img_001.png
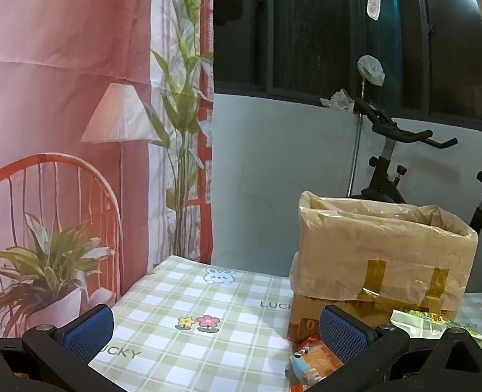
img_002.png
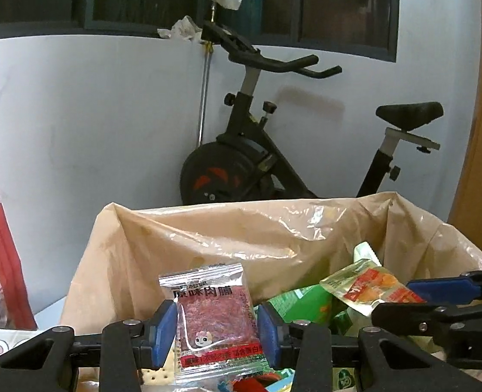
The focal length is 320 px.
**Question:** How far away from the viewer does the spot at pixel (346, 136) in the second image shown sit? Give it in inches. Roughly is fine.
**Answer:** 52 in

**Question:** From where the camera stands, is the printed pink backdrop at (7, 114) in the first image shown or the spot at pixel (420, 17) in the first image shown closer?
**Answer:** the printed pink backdrop at (7, 114) in the first image shown

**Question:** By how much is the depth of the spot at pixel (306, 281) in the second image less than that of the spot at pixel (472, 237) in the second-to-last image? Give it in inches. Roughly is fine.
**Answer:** 4 in

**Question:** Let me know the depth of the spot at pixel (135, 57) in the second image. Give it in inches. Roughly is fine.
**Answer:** 46 in

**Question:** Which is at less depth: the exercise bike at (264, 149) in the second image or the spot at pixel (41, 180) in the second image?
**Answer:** the spot at pixel (41, 180) in the second image

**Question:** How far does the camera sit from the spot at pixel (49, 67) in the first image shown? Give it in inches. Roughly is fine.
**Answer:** 16 in

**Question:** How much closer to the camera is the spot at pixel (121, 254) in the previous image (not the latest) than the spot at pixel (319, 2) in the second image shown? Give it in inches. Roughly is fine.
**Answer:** 26 in

